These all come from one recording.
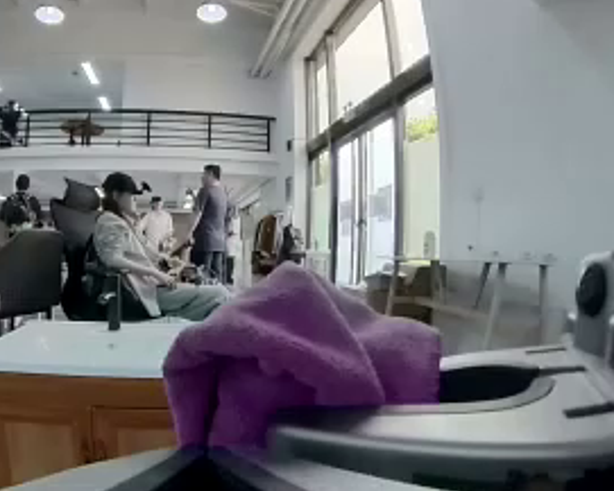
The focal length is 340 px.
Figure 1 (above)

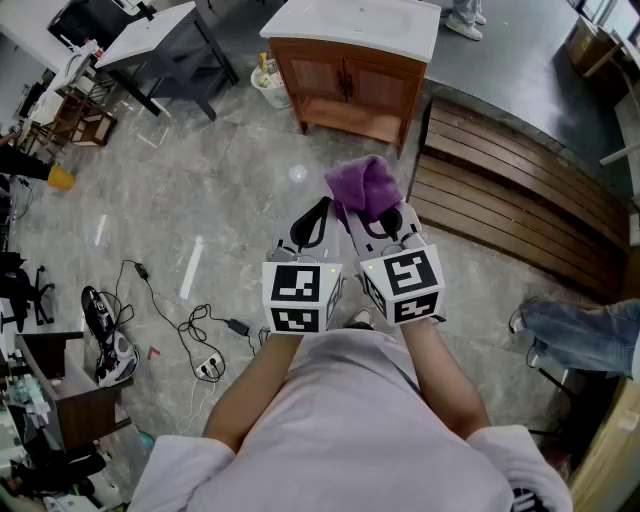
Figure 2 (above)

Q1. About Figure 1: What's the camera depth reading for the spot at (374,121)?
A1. Approximately 14.8 ft.

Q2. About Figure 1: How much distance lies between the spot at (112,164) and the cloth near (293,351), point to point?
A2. Approximately 22.1 ft.

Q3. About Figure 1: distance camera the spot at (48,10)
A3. 13.5 ft or so.

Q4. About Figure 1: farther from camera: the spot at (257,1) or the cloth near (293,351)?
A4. Farther: the spot at (257,1)

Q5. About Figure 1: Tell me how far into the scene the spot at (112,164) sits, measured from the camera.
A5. It's 18.4 ft away.

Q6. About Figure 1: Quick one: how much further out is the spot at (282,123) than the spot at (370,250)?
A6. Around 6.4 ft, I think.

